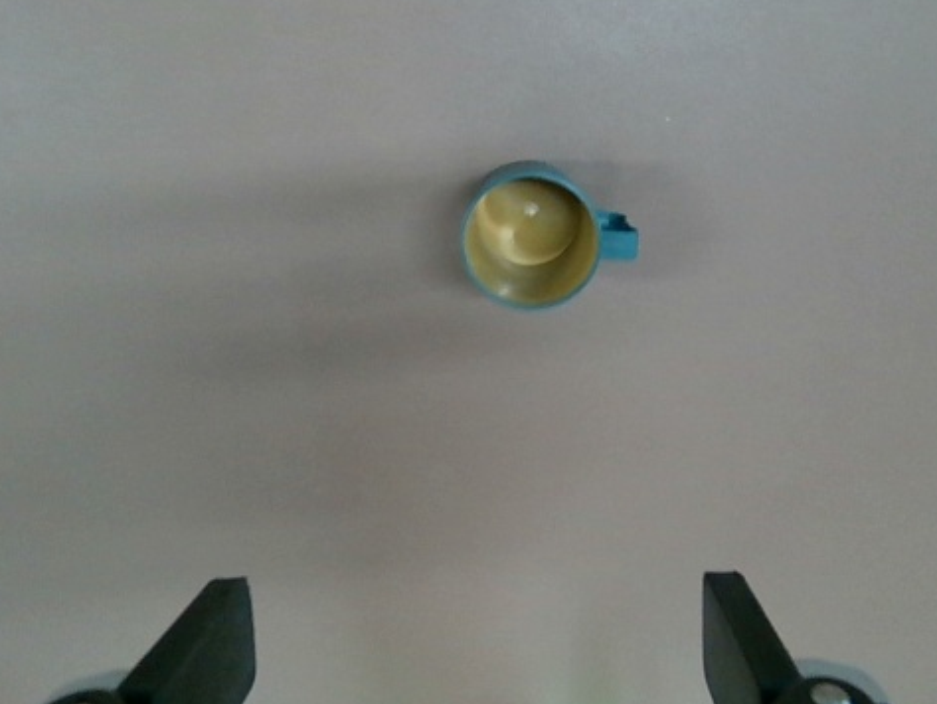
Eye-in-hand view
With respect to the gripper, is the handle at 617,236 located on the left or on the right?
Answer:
right
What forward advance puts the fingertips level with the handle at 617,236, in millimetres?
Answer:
339 millimetres
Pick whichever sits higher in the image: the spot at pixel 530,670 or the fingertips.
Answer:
the fingertips
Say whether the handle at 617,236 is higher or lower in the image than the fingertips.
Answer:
higher
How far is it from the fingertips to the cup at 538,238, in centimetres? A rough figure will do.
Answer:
38 centimetres
